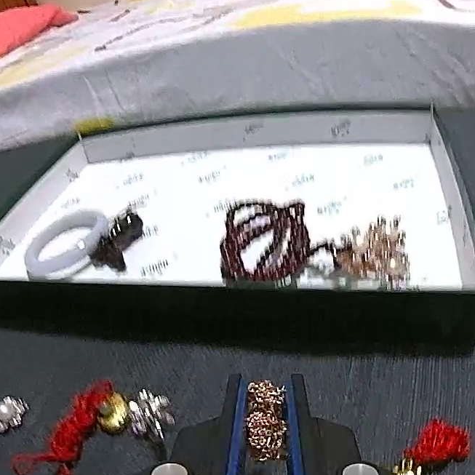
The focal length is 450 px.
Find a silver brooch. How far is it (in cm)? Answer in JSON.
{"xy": [150, 414], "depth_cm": 18.5}
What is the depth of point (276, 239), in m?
0.263
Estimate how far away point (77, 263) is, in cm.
28.9
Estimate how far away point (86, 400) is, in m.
0.193
